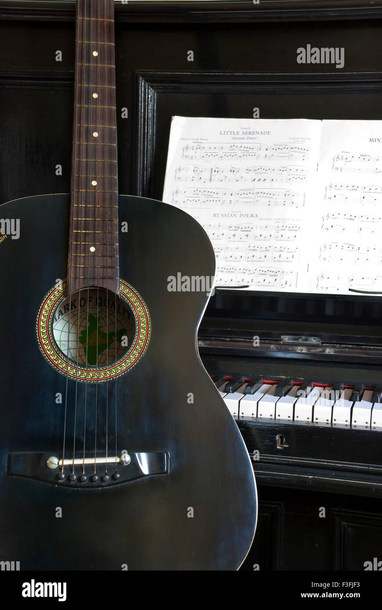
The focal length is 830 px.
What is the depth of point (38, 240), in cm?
104.1
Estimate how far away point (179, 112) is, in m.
1.283
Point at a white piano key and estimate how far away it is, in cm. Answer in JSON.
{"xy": [343, 409], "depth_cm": 101.7}
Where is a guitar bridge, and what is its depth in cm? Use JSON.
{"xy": [87, 468], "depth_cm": 99.4}
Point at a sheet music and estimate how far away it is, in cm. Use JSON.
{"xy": [247, 193], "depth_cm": 122.6}
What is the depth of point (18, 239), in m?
1.038
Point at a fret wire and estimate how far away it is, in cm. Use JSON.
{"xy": [94, 278], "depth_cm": 103.8}
